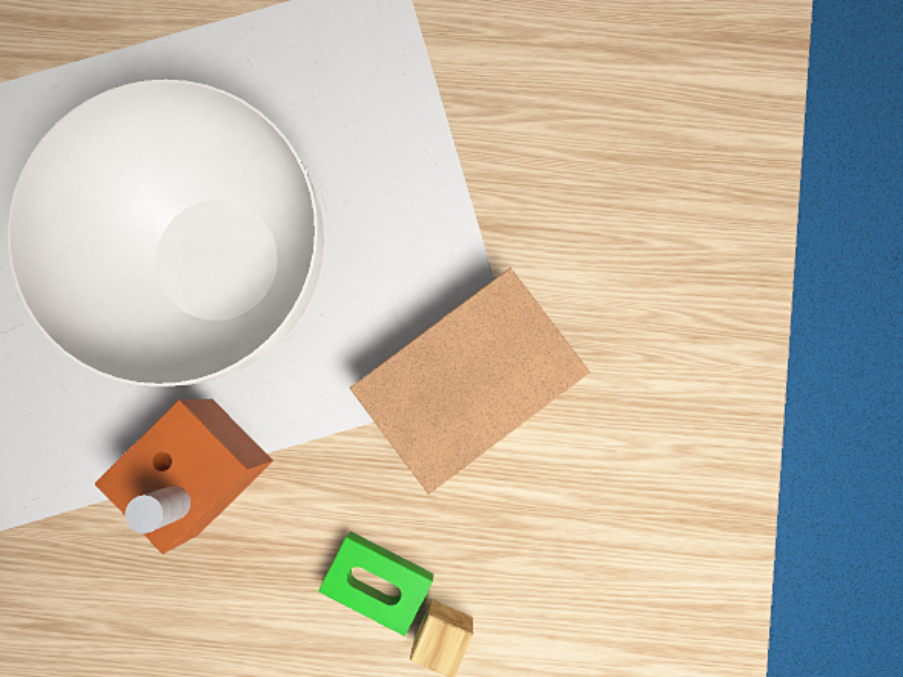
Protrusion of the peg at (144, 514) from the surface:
37 mm
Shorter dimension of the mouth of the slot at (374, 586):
15 mm
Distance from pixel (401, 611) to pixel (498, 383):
184 mm
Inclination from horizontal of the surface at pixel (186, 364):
55 degrees
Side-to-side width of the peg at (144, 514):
23 mm
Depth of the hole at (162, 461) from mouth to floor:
15 mm
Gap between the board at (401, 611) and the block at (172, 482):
80 mm
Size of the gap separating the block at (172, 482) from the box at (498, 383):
87 mm
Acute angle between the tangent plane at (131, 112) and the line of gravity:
11 degrees
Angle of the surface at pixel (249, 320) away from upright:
56 degrees
